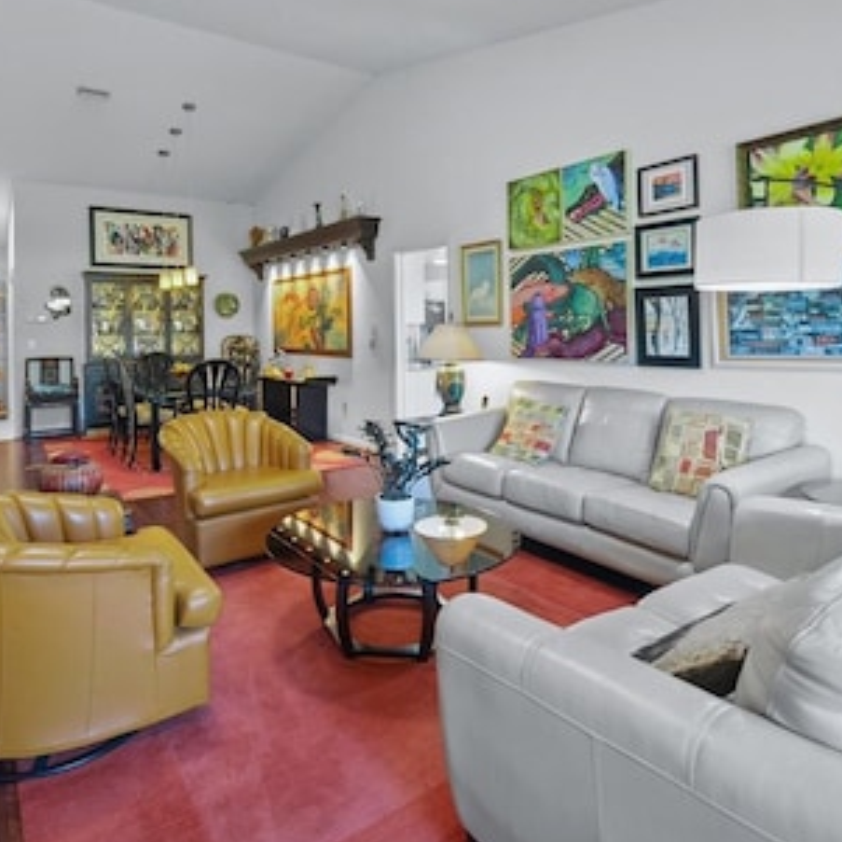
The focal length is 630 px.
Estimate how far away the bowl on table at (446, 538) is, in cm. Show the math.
Edge pixels: (414, 530), (488, 530)
Physical span ≈ 28.7 cm
Span in the image = 488 - 414 = 74 px
Depth = focal length · physical span / span in the image = 630 · 28.7 / 74 = 244.3 cm
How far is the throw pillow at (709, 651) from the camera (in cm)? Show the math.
Edge pixels: (763, 593), (718, 697)
Physical span ≈ 24.6 cm
Span in the image = √((763 - 718)² + (697 - 593)²) = 113 px
Depth = focal length · physical span / span in the image = 630 · 24.6 / 113 = 137.2 cm
